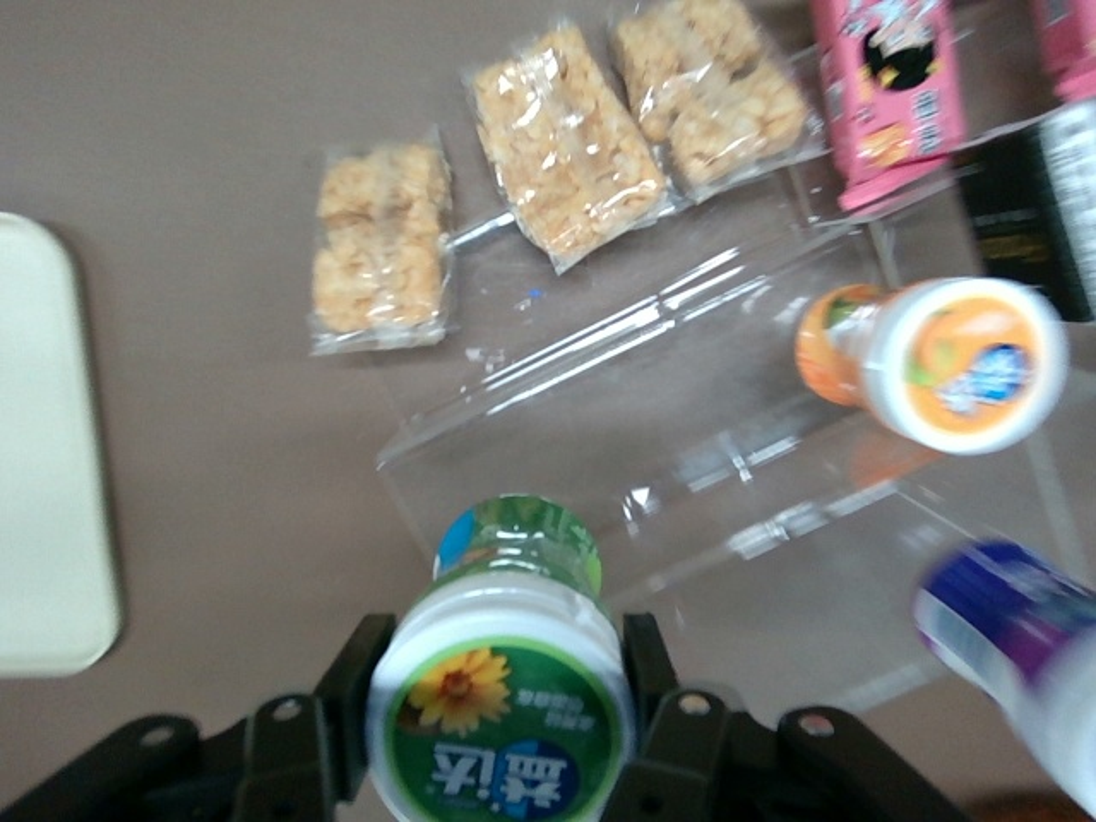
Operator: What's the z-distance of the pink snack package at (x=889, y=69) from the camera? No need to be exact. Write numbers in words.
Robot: twenty-nine centimetres
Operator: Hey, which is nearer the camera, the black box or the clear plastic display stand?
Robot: the black box
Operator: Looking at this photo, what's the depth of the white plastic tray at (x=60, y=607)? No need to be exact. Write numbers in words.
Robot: thirty-nine centimetres
